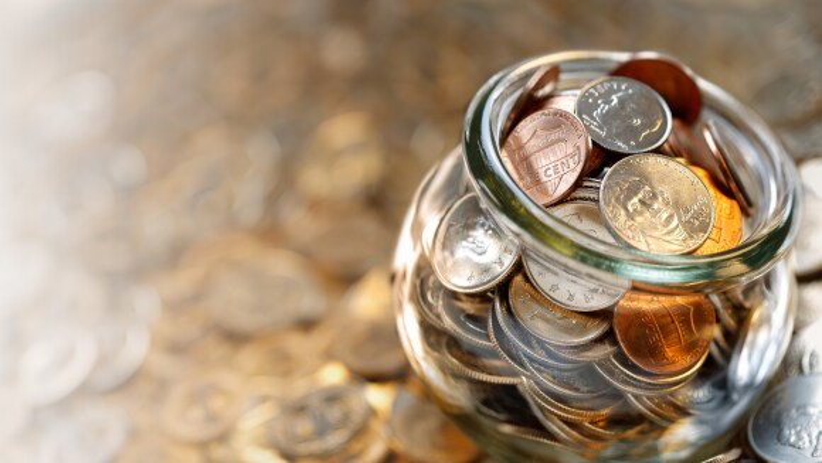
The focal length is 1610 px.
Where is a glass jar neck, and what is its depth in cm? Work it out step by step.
Location: (615, 258)
Opposite edges: (462, 142), (794, 232)
Size in pixels = √((794 − 462)² + (232 − 142)²) = 344 px
Physical size ≈ 6.5 cm
Distance = focal length × physical size / size in pixels = 1610 × 6.5 / 344 = 30.4 cm
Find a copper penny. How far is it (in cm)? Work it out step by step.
Location: (663, 330)
Opposite edges: (614, 327), (712, 333)
Size in pixels = √((712 − 614)² + (333 − 327)²) = 98 px
Physical size ≈ 1.9 cm
Distance = focal length × physical size / size in pixels = 1610 × 1.9 / 98 = 31.2 cm
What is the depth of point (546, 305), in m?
0.31
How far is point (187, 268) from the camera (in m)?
0.41
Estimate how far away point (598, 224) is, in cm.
30.7
